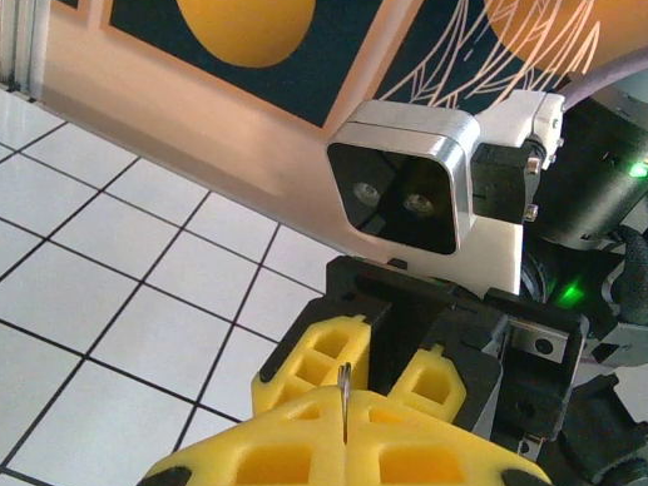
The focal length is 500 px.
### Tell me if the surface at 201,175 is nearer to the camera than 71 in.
Yep.

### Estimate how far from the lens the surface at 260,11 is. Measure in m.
0.603

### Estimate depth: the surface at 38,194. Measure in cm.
52.4

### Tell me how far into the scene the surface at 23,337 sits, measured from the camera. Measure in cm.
40.6

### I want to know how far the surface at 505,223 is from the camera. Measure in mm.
148

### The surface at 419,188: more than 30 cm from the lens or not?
Nope.

